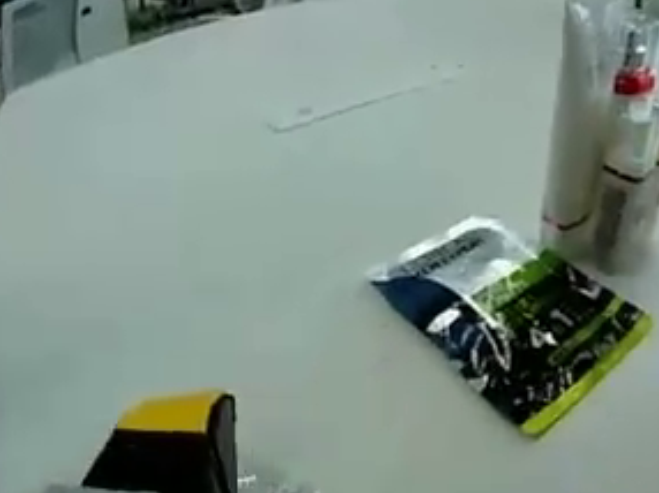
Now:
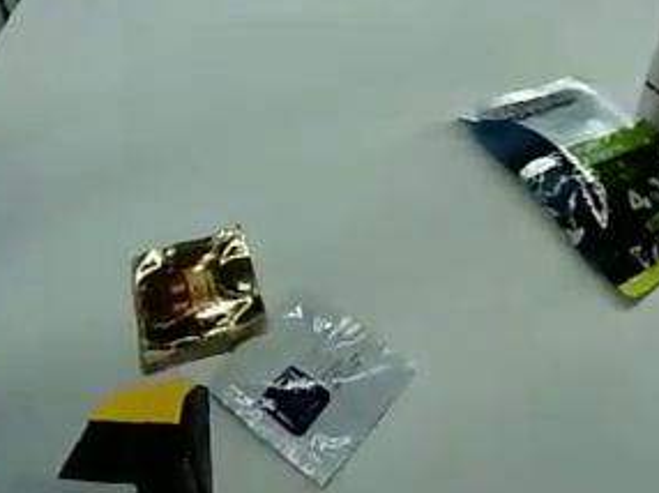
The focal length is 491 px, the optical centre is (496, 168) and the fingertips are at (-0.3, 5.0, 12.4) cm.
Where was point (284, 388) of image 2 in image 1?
out of view
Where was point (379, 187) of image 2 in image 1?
[305, 356]
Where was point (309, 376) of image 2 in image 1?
out of view
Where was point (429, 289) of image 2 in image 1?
[354, 446]
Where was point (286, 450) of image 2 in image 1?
out of view
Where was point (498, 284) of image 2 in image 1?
[413, 437]
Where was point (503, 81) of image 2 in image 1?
[414, 227]
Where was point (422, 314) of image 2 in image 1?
[352, 471]
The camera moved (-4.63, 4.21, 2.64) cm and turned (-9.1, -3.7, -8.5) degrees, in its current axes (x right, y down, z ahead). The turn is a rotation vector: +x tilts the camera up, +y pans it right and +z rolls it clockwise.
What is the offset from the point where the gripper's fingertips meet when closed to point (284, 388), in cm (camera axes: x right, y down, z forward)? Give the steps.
In image 1: out of view, so can't triangulate
Depth ≈ 16.5 cm
Right of the camera ≈ -8.3 cm
Down from the camera ≈ 8.6 cm
From the fingertips = (right, down, depth) − fingertips = (-8.3, 8.6, 16.5) − (-0.3, 5.0, 12.4) = (-8.0, 3.6, 4.1) cm
If I closed now, would that point be between the fingertips? no
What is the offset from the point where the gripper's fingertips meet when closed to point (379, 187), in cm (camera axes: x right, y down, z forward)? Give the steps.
In image 1: (305, 356)
Lens distortion: too large to triangulate
Depth ≈ 25.3 cm
Right of the camera ≈ -6.2 cm
Down from the camera ≈ 1.0 cm
From the fingertips = (right, down, depth) − fingertips = (-6.2, 1.0, 25.3) − (-0.3, 5.0, 12.4) = (-5.9, -4.0, 12.9) cm
If I closed now, would that point be between the fingertips? no
